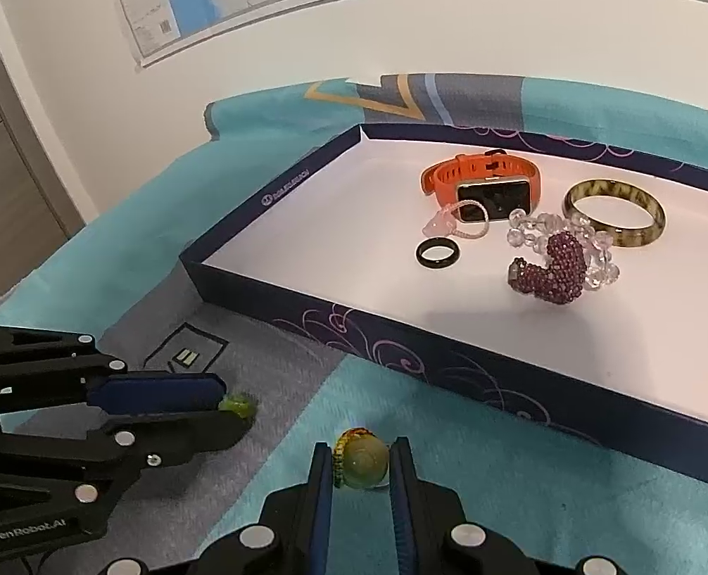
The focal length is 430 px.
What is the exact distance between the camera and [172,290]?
0.872 ft

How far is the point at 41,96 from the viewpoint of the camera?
0.965 metres

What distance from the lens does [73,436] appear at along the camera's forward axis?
0.187 m

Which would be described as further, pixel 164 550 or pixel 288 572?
pixel 164 550

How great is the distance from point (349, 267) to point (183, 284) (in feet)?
0.374

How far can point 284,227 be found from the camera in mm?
278

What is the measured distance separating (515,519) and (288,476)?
8.2 cm

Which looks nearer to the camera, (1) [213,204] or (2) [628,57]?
(2) [628,57]

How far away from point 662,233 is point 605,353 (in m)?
0.102

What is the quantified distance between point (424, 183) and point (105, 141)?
951 millimetres

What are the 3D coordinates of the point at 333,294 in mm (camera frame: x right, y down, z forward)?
(-10, 4, 218)

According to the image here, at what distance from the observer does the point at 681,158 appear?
0.251 m

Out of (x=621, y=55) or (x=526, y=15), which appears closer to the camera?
(x=621, y=55)

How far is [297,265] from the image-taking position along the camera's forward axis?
0.246 m

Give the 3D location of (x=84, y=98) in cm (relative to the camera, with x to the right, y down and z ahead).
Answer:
(-63.1, -47.6, 81.5)

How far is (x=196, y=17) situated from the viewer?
485mm

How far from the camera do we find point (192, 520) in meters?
0.138
